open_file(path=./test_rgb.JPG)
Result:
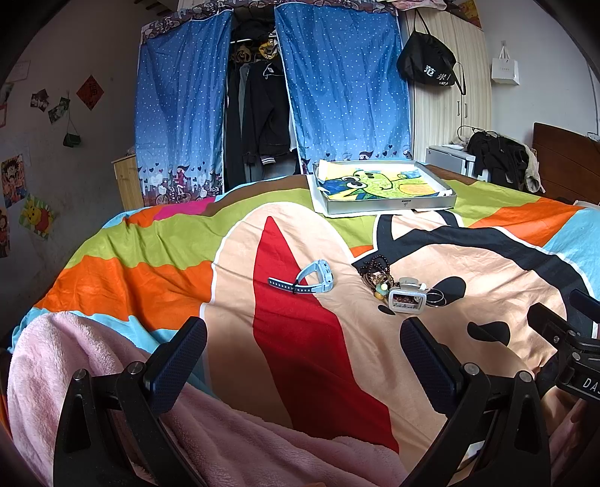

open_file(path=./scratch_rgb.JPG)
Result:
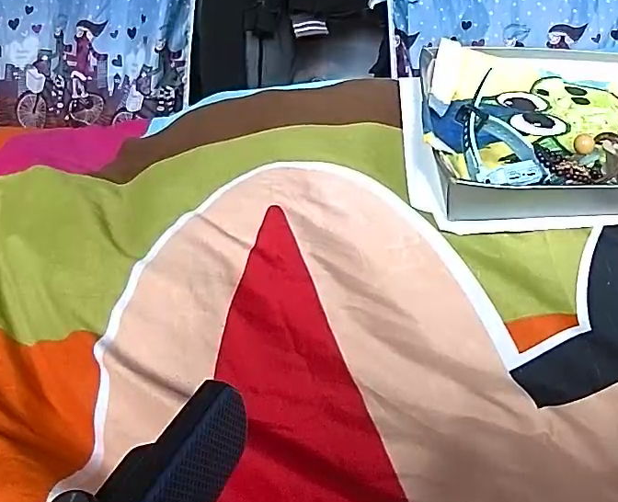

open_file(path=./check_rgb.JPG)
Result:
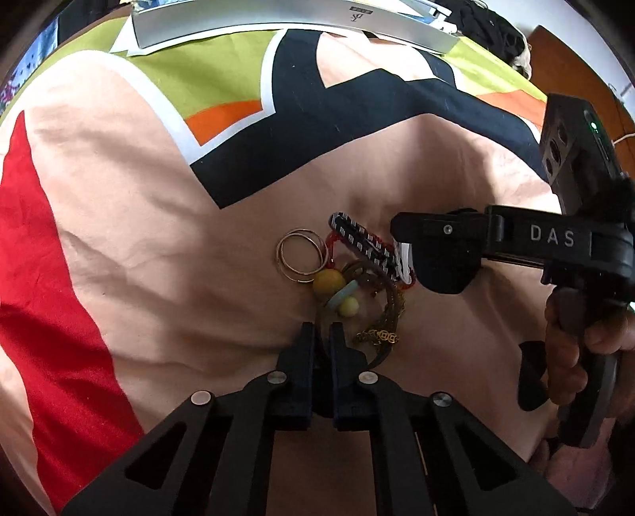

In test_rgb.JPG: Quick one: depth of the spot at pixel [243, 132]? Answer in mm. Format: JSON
{"estimate_mm": 1076}

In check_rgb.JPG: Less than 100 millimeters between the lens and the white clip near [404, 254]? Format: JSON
{"estimate": false}

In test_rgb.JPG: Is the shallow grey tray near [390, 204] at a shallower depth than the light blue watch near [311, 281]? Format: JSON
{"estimate": false}

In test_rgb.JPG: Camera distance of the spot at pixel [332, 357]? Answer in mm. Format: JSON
{"estimate_mm": 247}

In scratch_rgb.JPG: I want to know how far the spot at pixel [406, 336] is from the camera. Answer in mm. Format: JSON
{"estimate_mm": 354}

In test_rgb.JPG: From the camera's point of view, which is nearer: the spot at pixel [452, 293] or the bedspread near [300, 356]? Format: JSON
{"estimate": "bedspread near [300, 356]"}

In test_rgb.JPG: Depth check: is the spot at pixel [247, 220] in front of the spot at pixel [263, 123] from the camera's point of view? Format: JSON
{"estimate": true}

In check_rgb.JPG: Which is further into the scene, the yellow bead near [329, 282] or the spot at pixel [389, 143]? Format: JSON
{"estimate": "spot at pixel [389, 143]"}

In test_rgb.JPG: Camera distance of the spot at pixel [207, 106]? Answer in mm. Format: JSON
{"estimate_mm": 961}

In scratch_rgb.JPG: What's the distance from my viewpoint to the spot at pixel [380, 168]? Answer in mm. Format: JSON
{"estimate_mm": 437}

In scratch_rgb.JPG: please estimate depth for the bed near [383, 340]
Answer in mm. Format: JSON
{"estimate_mm": 352}

